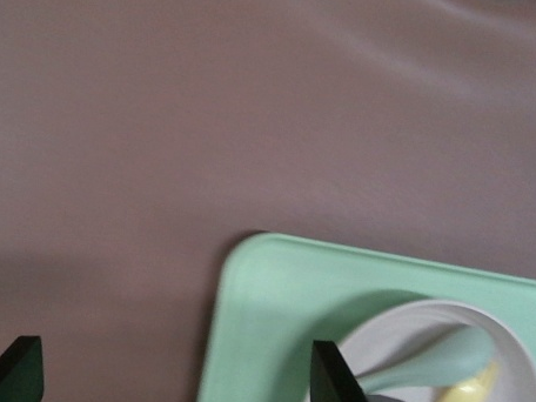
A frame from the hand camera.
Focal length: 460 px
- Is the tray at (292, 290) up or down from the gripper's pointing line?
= down
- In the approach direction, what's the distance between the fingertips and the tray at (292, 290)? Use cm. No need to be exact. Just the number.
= 16
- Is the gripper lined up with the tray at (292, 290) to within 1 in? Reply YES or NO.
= NO.
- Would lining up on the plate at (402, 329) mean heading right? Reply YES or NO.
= YES.
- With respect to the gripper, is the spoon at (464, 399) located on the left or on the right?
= right
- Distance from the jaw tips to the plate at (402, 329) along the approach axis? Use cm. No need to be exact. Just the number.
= 16
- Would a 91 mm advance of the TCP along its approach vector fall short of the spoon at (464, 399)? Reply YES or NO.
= YES.
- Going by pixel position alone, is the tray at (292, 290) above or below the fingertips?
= Above.
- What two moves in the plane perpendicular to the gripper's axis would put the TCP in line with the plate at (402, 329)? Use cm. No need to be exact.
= right: 15; down: 5
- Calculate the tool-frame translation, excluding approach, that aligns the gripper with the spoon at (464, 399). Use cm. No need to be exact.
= right: 20; down: 10
